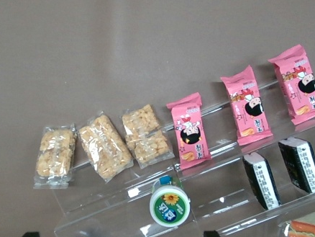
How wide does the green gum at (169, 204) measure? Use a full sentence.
The estimated width of the green gum at (169, 204) is 5.8 cm.

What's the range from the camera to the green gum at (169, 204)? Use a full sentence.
From the viewpoint of this photo, the green gum at (169, 204) is 37.9 cm away.

